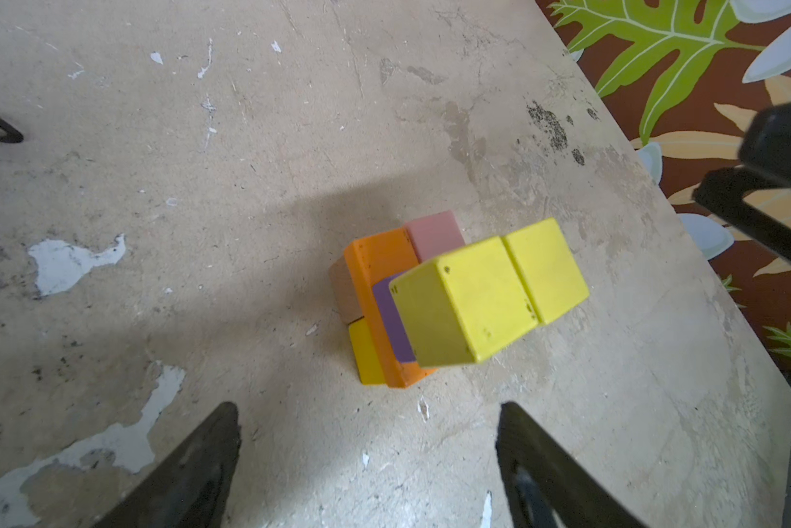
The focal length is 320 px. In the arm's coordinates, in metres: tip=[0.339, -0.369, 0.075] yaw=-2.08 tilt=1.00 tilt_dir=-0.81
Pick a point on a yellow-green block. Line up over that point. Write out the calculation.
Yellow-green block: at (459, 297)
Where the gripper would land: (308, 423)
Gap right in the picture ≈ 0.017 m
Gap up in the picture ≈ 0.030 m
Picture right, in the arm's axes = (cos(yaw), sin(yaw)) = (cos(-2.08), sin(-2.08)) = (-0.487, -0.873)
Picture up, in the arm's axes = (-sin(yaw), cos(yaw)) = (0.873, -0.487)
Move = gap right · picture right + gap up · picture up = 0.017 · (-0.487, -0.873) + 0.030 · (0.873, -0.487) = (0.018, -0.029) m
Goal = tip + move = (0.339, -0.369) + (0.018, -0.029) = (0.357, -0.398) m
Distance to move = √(0.018² + (-0.029)²) = 0.034 m
Lined up to begin with (within 0.02 m)? 0.034 ≥ 0.02, so no
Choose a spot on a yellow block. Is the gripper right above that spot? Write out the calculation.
Yellow block: at (372, 379)
Where the gripper would land: (308, 423)
Gap right in the picture ≈ 0.026 m
Gap up in the picture ≈ 0.015 m
Picture right, in the arm's axes = (cos(yaw), sin(yaw)) = (cos(-2.08), sin(-2.08)) = (-0.487, -0.873)
Picture up, in the arm's axes = (-sin(yaw), cos(yaw)) = (0.873, -0.487)
Move = gap right · picture right + gap up · picture up = 0.026 · (-0.487, -0.873) + 0.015 · (0.873, -0.487) = (0.000, -0.030) m
Goal = tip + move = (0.339, -0.369) + (0.000, -0.030) = (0.339, -0.399) m
Distance to move = √(0.000² + (-0.030)²) = 0.030 m
Lined up (within 0.02 m)? 0.030 ≥ 0.02, so no
